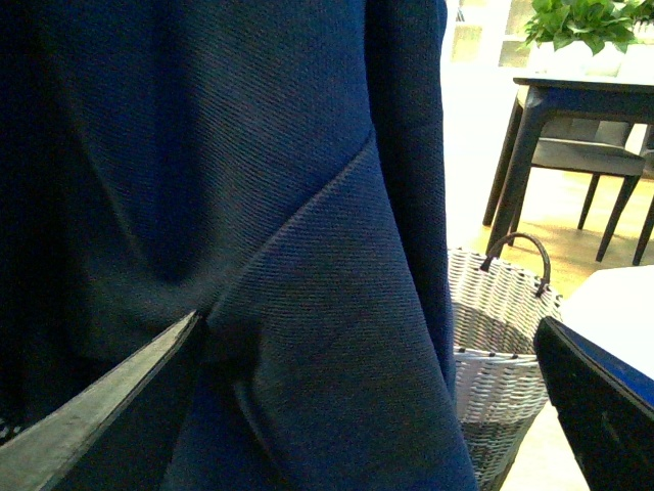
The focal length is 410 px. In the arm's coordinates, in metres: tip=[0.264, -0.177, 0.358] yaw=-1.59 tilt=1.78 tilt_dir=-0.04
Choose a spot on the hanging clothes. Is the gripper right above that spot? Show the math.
Hanging clothes: pixel (257, 205)
Spot straight below the gripper: (367, 325)
Error right in the image ~ -0.022 m
Error up in the image ~ -0.012 m (as if seen from straight overhead; perspective puts the point's pixel above the landing spot)
Image right, in the arm's axes = (cos(yaw), sin(yaw)) = (cos(-1.59), sin(-1.59)) = (-0.019, -1.000)
Image up, in the arm's axes = (-sin(yaw), cos(yaw)) = (1.000, -0.019)
Move = error right * image right + error up * image up = -0.022 * (-0.019, -1.000) + (-0.012) * (1.000, -0.019) = (-0.012, 0.022) m
New position = tip + move = (0.264, -0.177) + (-0.012, 0.022) = (0.252, -0.155) m
Length of the move = sqrt((-0.012)**2 + 0.022**2) = 0.025 m
Lined up (within 0.02 m)? 0.025 >= 0.02, so no
